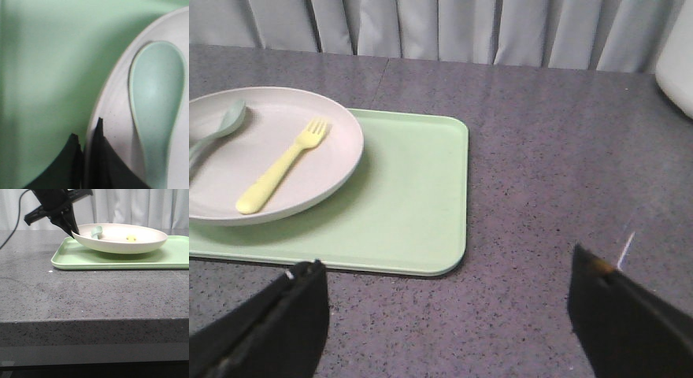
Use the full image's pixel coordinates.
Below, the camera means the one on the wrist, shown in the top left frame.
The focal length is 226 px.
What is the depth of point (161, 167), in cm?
18.1
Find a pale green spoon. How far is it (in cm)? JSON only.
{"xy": [156, 105], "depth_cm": 17.9}
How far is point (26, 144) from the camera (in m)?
0.148
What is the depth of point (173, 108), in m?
0.185
